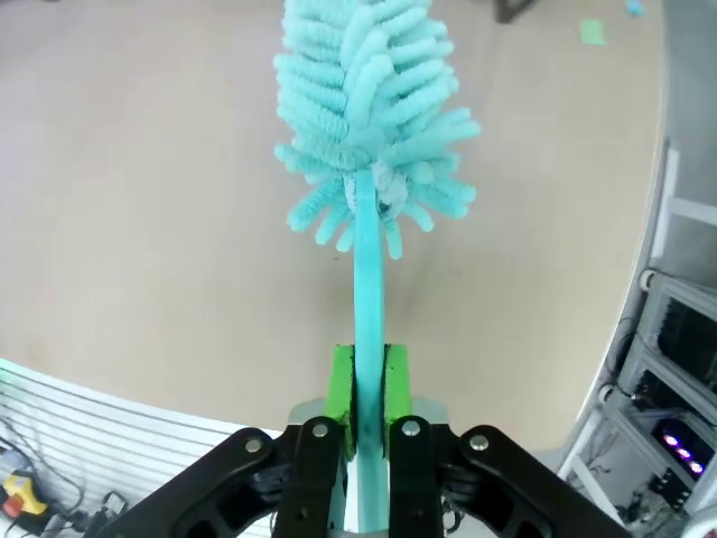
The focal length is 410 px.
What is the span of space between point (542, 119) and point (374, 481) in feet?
0.980

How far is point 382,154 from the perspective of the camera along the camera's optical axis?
0.141 meters

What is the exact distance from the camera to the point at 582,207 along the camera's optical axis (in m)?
0.314

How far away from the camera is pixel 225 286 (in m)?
0.324

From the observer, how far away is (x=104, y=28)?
25.4 cm

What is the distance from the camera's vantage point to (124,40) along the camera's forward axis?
0.852 feet

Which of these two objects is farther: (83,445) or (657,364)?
(657,364)

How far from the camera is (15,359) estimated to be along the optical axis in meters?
0.338

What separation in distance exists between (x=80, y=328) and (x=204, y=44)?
0.287 m

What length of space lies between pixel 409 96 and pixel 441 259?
20.1cm

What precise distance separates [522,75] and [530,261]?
6.21 inches

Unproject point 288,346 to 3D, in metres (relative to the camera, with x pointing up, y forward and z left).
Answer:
(-0.061, 0.342, 0.059)

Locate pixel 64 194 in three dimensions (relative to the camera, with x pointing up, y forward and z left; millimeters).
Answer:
(74, 294, 265)

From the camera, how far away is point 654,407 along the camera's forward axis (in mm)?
1178

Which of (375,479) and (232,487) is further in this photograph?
(375,479)

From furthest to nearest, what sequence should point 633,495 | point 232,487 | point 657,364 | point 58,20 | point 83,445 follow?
point 633,495
point 657,364
point 83,445
point 58,20
point 232,487

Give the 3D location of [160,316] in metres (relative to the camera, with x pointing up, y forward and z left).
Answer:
(-0.036, 0.330, 0.174)

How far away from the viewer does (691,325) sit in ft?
3.440

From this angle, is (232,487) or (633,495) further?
(633,495)

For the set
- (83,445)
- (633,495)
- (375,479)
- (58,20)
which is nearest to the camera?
(375,479)

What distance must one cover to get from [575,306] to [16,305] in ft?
1.866

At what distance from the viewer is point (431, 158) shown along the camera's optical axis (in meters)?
0.148

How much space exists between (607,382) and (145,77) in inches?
66.38
